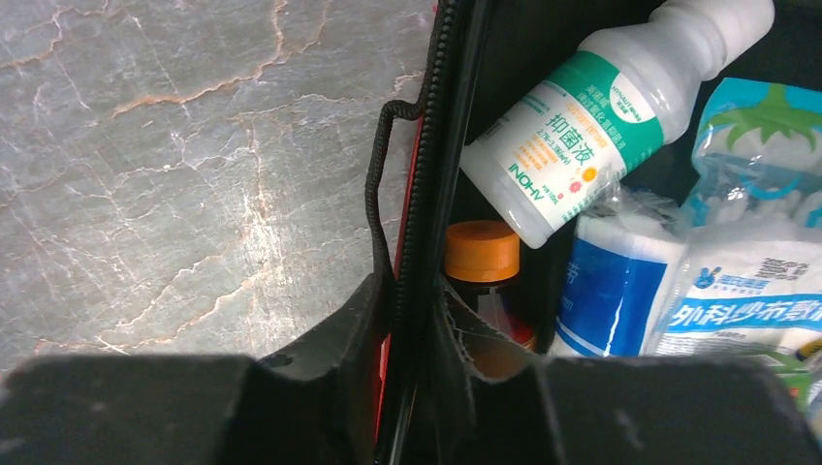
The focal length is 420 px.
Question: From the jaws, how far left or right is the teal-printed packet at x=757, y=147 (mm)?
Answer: right 136 mm

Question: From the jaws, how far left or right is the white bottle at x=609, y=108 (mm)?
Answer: right 66 mm

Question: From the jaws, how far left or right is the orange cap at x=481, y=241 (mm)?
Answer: right 28 mm

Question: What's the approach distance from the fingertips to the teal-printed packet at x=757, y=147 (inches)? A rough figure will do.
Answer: about 2 in

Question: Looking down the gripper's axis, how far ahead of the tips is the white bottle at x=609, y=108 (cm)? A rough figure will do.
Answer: about 3 cm

